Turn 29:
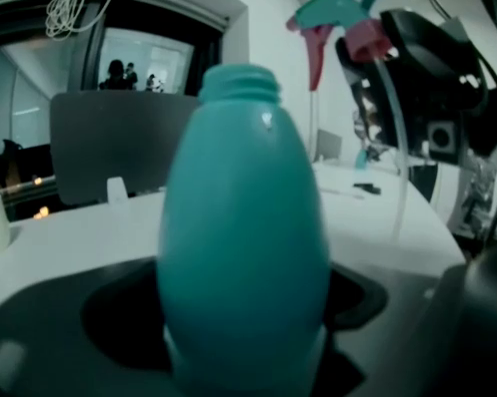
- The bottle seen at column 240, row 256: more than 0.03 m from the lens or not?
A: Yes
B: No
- A: Yes
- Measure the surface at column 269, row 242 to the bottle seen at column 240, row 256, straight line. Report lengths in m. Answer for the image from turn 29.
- 0.012 m
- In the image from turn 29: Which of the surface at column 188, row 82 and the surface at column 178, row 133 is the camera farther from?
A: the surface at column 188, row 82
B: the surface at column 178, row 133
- A: the surface at column 188, row 82
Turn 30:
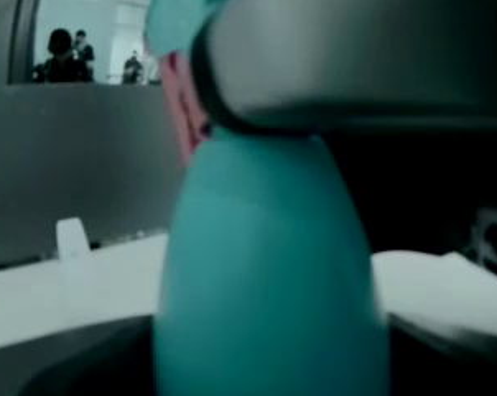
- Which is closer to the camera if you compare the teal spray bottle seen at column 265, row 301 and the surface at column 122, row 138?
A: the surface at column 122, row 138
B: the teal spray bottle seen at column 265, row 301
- B: the teal spray bottle seen at column 265, row 301
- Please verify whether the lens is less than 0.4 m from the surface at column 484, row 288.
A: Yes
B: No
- A: Yes
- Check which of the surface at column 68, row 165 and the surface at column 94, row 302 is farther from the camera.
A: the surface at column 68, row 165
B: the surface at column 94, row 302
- A: the surface at column 68, row 165
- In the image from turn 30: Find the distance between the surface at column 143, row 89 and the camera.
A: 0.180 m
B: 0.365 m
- B: 0.365 m
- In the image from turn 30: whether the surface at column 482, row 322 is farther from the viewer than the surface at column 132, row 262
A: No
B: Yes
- A: No
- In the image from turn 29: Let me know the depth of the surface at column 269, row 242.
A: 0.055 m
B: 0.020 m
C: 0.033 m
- A: 0.055 m
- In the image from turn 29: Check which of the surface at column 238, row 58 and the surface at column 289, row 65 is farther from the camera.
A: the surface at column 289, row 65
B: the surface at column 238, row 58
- A: the surface at column 289, row 65
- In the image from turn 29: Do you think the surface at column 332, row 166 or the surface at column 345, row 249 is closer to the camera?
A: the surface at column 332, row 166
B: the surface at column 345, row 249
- B: the surface at column 345, row 249
